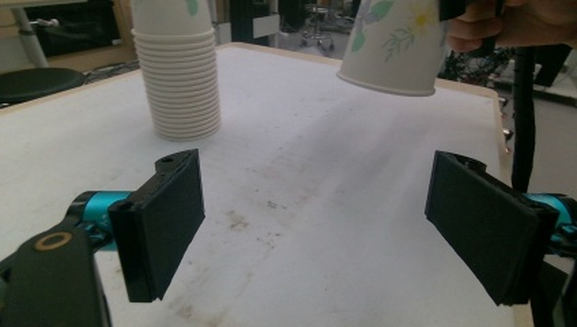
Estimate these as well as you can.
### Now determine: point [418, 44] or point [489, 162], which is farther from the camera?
point [489, 162]

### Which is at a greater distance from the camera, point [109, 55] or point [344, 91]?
point [109, 55]

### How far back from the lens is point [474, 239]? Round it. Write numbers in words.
seven centimetres

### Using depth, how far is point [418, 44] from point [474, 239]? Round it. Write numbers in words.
fourteen centimetres

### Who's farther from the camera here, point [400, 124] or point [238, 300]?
point [400, 124]

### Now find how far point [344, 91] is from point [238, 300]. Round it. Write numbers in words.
thirty-five centimetres

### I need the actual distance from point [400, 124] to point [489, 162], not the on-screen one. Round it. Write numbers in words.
ten centimetres

